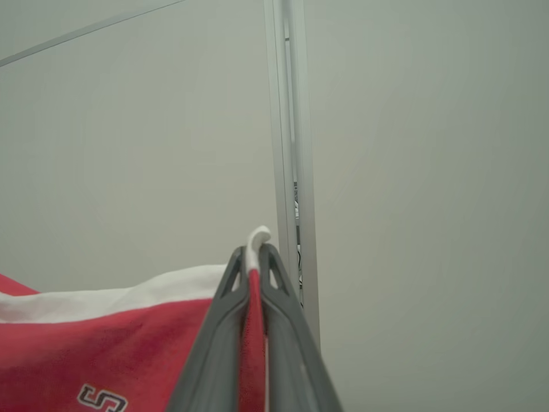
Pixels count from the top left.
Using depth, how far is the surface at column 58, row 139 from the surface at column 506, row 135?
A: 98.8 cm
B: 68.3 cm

A

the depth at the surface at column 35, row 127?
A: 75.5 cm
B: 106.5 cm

A

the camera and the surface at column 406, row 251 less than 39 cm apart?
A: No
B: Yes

A

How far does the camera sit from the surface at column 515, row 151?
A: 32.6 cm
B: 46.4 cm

B

